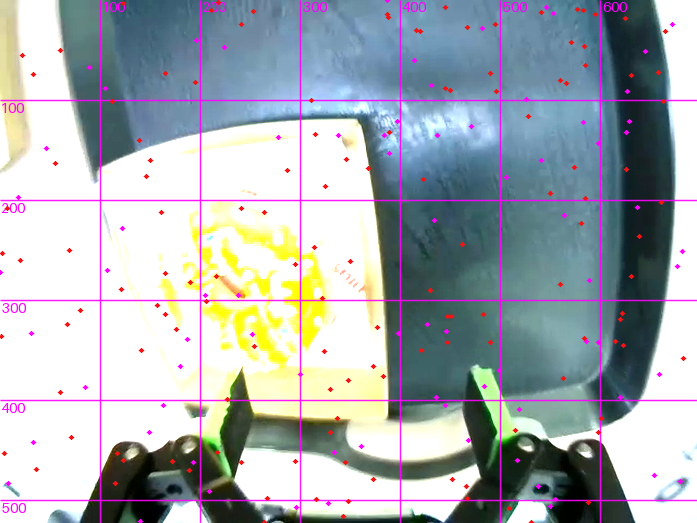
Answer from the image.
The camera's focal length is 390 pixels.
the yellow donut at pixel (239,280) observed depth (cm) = 17.3
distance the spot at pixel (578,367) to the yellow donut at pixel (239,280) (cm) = 19.7
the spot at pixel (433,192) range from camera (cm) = 17.9
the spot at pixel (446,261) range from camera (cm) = 19.2
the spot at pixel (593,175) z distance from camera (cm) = 16.3
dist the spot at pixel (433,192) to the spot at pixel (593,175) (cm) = 8.1
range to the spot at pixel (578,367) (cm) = 20.5
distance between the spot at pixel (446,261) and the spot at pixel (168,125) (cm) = 16.0
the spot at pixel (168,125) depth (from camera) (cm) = 18.3
